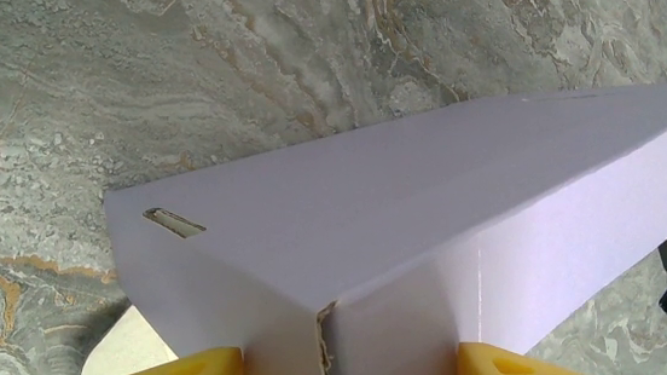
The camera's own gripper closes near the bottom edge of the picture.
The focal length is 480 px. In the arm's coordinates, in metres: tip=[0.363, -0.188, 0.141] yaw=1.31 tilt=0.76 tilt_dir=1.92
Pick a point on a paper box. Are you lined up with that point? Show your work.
Paper box: at (355, 253)
Spot straight below the gripper: (346, 372)
Offset right in the image ≈ -0.002 m
Offset up in the image ≈ 0.024 m
Image right, in the arm's axes = (cos(yaw), sin(yaw)) = (cos(1.31), sin(1.31)) = (0.258, 0.966)
Image up, in the arm's axes = (-sin(yaw), cos(yaw)) = (-0.966, 0.258)
Move = offset right * image right + offset up * image up = -0.002 * (0.258, 0.966) + 0.024 * (-0.966, 0.258) = (-0.024, 0.004) m
Goal = tip + move = (0.363, -0.188) + (-0.024, 0.004) = (0.339, -0.184) m
Distance to move = sqrt((-0.024)^2 + 0.004^2) = 0.024 m
Lined up (within 0.02 m)? 0.024 >= 0.02, so no
